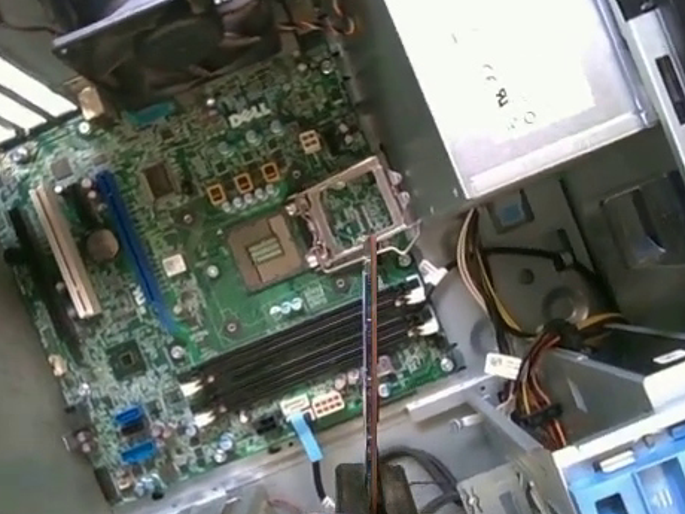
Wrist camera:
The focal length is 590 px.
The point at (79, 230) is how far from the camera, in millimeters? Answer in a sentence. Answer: The point at (79, 230) sits 375 mm from the camera.
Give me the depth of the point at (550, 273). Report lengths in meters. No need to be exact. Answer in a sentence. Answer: The point at (550, 273) has a depth from the camera of 0.39 m.
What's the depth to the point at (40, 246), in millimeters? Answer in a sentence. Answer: From the lens, the point at (40, 246) is about 374 mm away.
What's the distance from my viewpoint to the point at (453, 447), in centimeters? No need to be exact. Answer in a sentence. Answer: From the viewpoint of this photo, the point at (453, 447) is 38 cm away.
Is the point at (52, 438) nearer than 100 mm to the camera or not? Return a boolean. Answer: False
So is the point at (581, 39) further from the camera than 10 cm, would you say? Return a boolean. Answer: True
